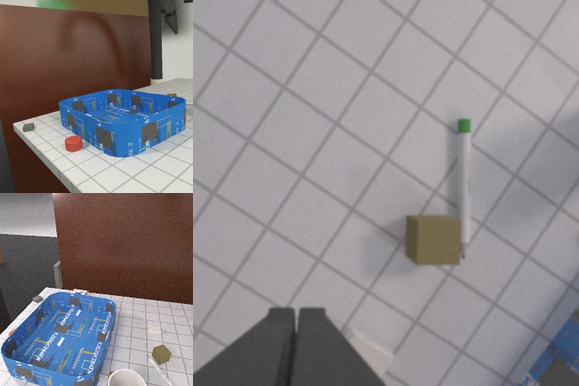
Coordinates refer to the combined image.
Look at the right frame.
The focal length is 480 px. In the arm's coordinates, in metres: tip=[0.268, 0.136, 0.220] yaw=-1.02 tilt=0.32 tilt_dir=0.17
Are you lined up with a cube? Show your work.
Cube: at (432, 240)
Spot straight below the gripper: (284, 202)
Error right in the picture ≈ 0.111 m
Error up in the picture ≈ -0.027 m
Picture right, in the arm's axes = (cos(yaw), sin(yaw)) = (cos(-1.02), sin(-1.02)) = (0.523, -0.852)
Picture up, in the arm's axes = (-sin(yaw), cos(yaw)) = (0.852, 0.523)
Move = error right × picture right + error up × picture up = 0.111 × (0.523, -0.852) + (-0.027) × (0.852, 0.523) = (0.035, -0.109) m
New position = tip + move = (0.268, 0.136) + (0.035, -0.109) = (0.303, 0.027) m
Distance to move = √(0.035² + (-0.109)²) = 0.114 m
Lined up (within 0.02 m)? 0.114 ≥ 0.02, so no
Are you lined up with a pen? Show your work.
Pen: at (463, 180)
Spot straight below the gripper: (284, 202)
Error right in the picture ≈ 0.144 m
Error up in the picture ≈ 0.016 m
Picture right, in the arm's axes = (cos(yaw), sin(yaw)) = (cos(-1.02), sin(-1.02)) = (0.523, -0.852)
Picture up, in the arm's axes = (-sin(yaw), cos(yaw)) = (0.852, 0.523)
Move = error right × picture right + error up × picture up = 0.144 × (0.523, -0.852) + 0.016 × (0.852, 0.523) = (0.089, -0.114) m
New position = tip + move = (0.268, 0.136) + (0.089, -0.114) = (0.357, 0.022) m
Distance to move = √(0.089² + (-0.114)²) = 0.145 m
Lined up (within 0.02 m)? 0.145 ≥ 0.02, so no
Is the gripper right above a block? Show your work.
Block: at (371, 351)
Spot straight below the gripper: (284, 202)
Error right in the picture ≈ 0.068 m
Error up in the picture ≈ -0.120 m
Picture right, in the arm's axes = (cos(yaw), sin(yaw)) = (cos(-1.02), sin(-1.02)) = (0.523, -0.852)
Picture up, in the arm's axes = (-sin(yaw), cos(yaw)) = (0.852, 0.523)
Move = error right × picture right + error up × picture up = 0.068 × (0.523, -0.852) + (-0.120) × (0.852, 0.523) = (-0.067, -0.121) m
New position = tip + move = (0.268, 0.136) + (-0.067, -0.121) = (0.201, 0.015) m
Distance to move = √((-0.067)² + (-0.121)²) = 0.138 m
Lined up (within 0.02 m)? 0.138 ≥ 0.02, so no
